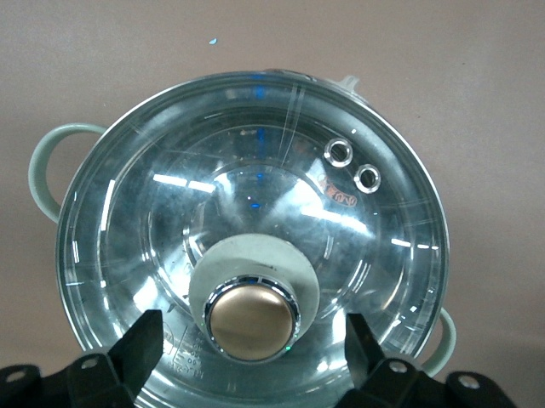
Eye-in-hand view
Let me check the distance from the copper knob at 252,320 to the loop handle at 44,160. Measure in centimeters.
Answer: Approximately 16.5 cm
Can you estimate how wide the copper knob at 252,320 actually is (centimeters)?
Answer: Approximately 3.7 cm
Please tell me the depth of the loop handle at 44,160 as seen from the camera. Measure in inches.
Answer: Approximately 8.0 in
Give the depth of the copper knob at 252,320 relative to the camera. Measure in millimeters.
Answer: Approximately 146 mm
